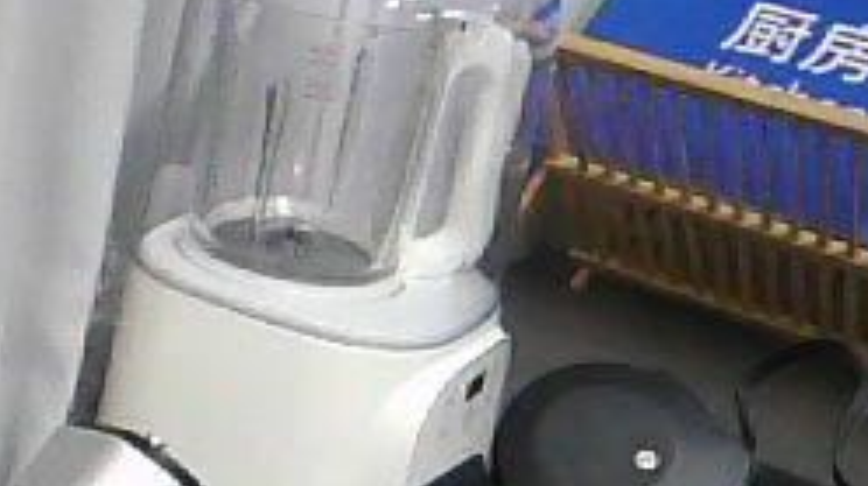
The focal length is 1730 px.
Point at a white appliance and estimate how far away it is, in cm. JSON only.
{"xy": [313, 344], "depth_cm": 91.3}
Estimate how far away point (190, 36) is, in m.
0.933
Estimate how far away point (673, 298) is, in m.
1.555
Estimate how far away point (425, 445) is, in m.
0.936
